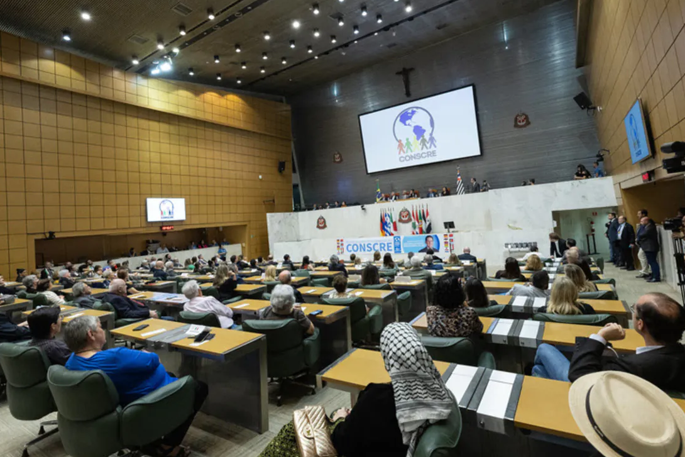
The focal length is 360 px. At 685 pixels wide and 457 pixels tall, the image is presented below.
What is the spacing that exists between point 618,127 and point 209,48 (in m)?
13.9

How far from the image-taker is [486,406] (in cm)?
154

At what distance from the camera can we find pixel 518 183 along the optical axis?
14582 mm

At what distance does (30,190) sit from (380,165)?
44.8 ft

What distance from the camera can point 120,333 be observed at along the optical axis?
3168mm

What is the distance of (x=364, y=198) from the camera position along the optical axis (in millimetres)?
18506

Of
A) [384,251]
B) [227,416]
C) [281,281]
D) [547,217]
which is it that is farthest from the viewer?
[384,251]

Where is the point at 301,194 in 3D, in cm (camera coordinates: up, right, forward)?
(200, -242, 2107)

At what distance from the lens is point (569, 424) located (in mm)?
1389

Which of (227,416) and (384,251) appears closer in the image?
(227,416)

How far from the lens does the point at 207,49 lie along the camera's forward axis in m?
14.3

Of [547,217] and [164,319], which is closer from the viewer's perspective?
[164,319]

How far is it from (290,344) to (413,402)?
2.11 m

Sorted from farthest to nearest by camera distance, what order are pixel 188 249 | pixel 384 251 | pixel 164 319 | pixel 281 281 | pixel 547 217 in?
pixel 188 249
pixel 384 251
pixel 547 217
pixel 281 281
pixel 164 319

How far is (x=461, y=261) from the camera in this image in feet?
25.7

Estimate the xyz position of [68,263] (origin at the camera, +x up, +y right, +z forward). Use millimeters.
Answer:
(-1226, -9673, 12320)

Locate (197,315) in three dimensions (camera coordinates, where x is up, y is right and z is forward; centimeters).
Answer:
(-87, -145, 349)

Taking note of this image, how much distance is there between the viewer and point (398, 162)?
17.0 meters

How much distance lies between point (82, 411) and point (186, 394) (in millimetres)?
561

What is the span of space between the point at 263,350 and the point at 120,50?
601 inches

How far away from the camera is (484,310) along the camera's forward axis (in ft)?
10.2

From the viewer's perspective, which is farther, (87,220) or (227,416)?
(87,220)

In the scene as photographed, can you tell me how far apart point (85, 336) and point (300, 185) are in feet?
62.6
